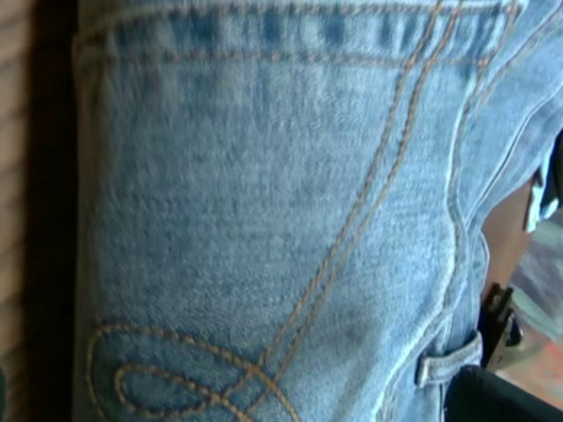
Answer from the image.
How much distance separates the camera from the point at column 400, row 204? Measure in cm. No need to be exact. 10 centimeters.
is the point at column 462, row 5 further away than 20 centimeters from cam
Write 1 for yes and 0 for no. 0
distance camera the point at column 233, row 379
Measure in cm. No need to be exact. 8 centimeters.
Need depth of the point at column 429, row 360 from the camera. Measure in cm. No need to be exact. 20 centimeters.
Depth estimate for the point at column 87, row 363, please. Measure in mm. 80 millimeters.
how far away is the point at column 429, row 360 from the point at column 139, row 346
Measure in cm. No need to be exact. 15 centimeters.
